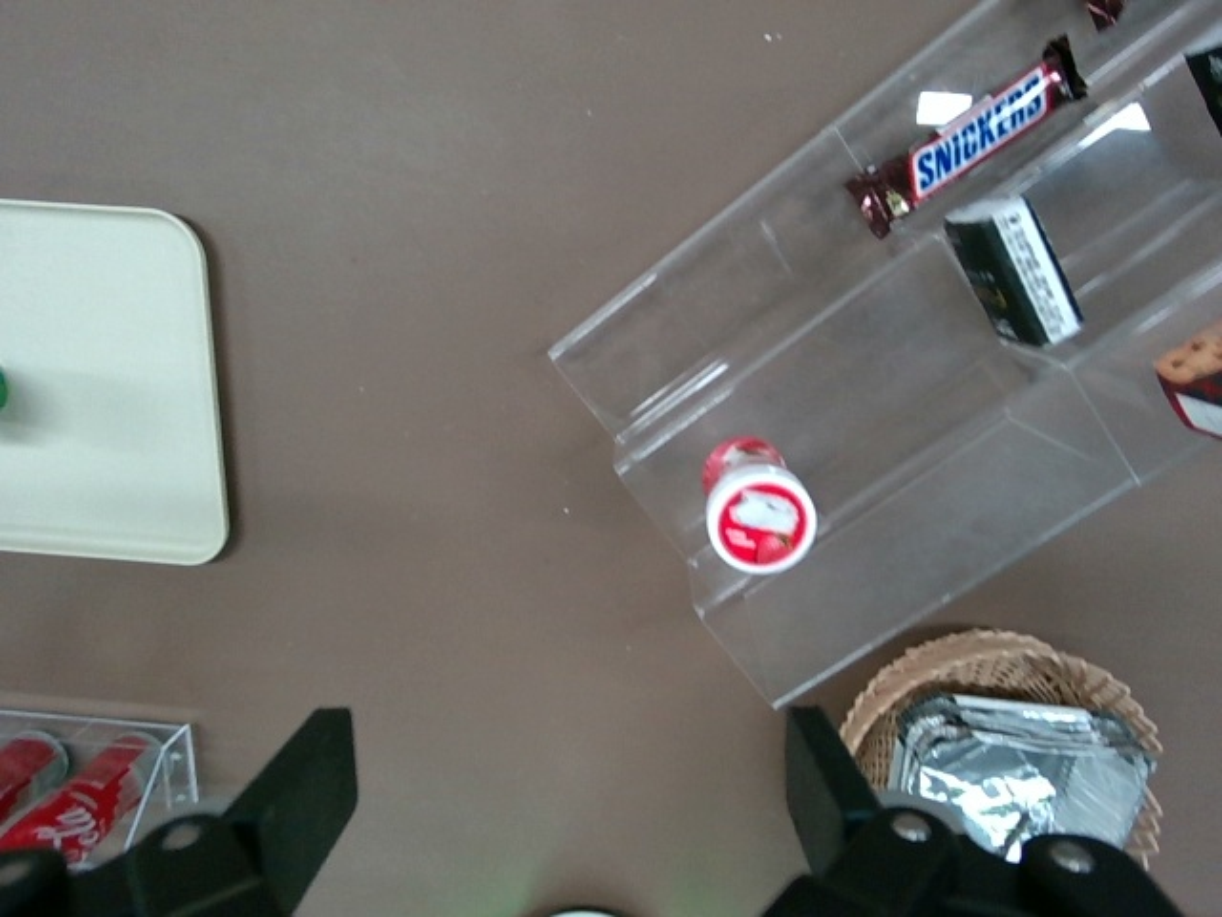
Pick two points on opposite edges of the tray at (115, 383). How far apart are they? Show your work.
Actual size ≈ 27.0 cm
Opposite edges: (115, 207), (115, 558)
Apparent size = 558 − 207 = 351 px
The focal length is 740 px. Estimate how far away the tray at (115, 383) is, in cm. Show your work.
Depth = focal length × actual size / apparent size = 740 × 27.0 / 351 = 56.9 cm
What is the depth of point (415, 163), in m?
0.498
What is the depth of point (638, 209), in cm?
49.9
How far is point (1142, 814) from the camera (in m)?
0.541
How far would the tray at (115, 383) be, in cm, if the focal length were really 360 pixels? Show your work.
Depth = focal length × actual size / apparent size = 360 × 27.0 / 351 = 27.7 cm
